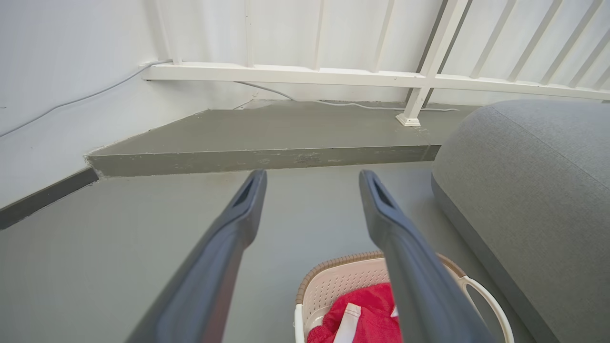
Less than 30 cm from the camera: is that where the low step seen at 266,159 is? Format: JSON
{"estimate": false}
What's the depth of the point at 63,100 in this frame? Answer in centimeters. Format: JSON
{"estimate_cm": 43.3}
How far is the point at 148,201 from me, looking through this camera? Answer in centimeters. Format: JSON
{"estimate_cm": 53.6}
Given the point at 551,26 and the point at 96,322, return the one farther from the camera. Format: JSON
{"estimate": "point at 551,26"}
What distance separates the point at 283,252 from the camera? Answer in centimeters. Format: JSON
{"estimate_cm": 48.0}
